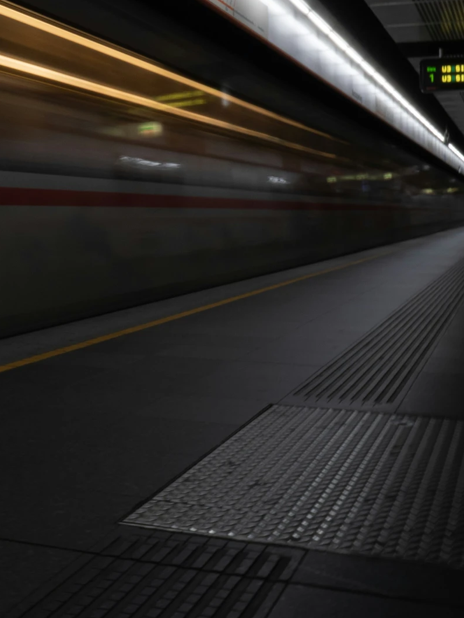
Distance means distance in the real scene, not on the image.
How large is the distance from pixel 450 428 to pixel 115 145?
4.36 metres

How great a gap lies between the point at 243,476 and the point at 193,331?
334cm

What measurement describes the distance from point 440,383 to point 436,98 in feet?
73.3

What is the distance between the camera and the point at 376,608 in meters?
2.22

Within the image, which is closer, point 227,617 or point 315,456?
point 227,617

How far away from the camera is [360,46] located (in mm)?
16803

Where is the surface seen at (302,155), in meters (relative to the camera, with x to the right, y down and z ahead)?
(1.10, -2.42, 13.64)

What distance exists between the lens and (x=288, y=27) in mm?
12187

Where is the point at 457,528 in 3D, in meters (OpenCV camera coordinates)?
(0.66, 0.63, 2.75)

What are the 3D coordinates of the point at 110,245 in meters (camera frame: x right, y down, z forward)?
(-1.03, -0.54, 7.29)

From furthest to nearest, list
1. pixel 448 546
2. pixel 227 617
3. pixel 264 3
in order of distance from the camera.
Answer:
pixel 264 3 > pixel 448 546 > pixel 227 617

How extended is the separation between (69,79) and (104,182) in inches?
37.6

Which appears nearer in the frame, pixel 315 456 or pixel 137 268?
pixel 315 456

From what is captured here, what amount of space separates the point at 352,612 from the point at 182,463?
1.20m

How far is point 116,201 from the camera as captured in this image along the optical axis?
7.34 m

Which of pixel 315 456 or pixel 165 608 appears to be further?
pixel 315 456

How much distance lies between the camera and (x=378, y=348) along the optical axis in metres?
5.92

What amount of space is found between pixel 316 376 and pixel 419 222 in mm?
22480

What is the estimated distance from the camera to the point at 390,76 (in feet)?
69.7

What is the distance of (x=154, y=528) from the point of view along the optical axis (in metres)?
2.68

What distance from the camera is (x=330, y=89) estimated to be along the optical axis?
1484cm

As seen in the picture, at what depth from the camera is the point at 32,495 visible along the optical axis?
290cm

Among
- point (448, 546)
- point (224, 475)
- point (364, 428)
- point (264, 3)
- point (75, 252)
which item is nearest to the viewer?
point (448, 546)
